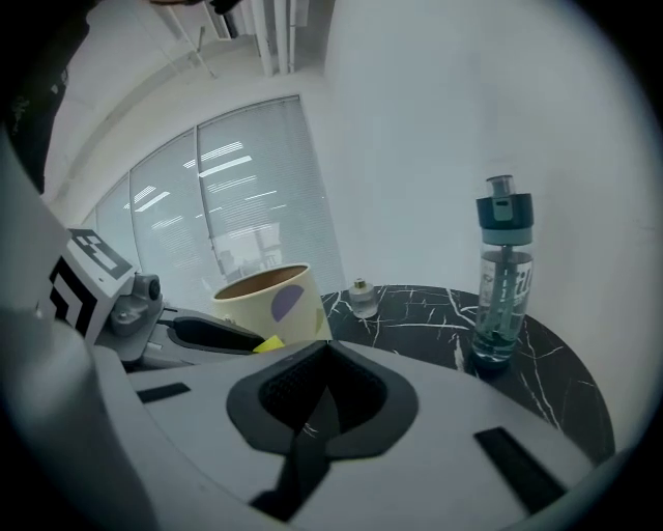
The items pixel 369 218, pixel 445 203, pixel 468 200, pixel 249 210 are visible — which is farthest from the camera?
pixel 249 210

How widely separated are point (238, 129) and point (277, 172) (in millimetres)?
645

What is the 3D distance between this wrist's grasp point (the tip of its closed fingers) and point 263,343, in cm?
7.6

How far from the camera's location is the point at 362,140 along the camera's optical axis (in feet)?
2.74

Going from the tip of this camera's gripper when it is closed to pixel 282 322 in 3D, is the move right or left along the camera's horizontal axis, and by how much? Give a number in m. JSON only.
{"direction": "left", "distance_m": 0.054}

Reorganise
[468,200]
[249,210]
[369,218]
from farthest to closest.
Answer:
1. [249,210]
2. [369,218]
3. [468,200]

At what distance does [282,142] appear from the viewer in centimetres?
116.6

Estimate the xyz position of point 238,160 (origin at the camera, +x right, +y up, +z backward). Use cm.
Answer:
(-82.4, 93.5, -114.3)

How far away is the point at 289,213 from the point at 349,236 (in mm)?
557

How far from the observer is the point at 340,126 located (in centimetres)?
104.0

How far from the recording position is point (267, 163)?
3.888ft

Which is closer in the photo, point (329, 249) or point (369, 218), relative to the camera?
point (369, 218)

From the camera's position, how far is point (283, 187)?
1.24 meters

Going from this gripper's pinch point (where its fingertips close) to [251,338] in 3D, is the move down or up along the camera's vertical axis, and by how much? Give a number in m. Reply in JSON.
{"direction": "down", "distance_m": 0.022}

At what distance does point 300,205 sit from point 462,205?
1157mm

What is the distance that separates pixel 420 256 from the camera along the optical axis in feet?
2.13

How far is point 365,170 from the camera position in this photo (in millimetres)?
913

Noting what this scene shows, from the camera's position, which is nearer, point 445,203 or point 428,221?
point 445,203

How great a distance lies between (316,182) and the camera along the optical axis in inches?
49.65

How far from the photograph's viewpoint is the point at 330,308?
48.9 cm

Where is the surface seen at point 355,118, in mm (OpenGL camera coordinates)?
(170, 962, -812)

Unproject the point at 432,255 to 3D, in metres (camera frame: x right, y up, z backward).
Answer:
(0.417, 0.034, -0.572)

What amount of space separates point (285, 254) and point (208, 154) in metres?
1.26

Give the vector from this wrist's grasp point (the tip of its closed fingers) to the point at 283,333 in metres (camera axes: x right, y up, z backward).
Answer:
(-0.054, -0.038, -0.084)

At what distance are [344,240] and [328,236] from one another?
138mm

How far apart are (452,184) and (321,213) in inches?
40.92

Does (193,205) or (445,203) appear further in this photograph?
(193,205)
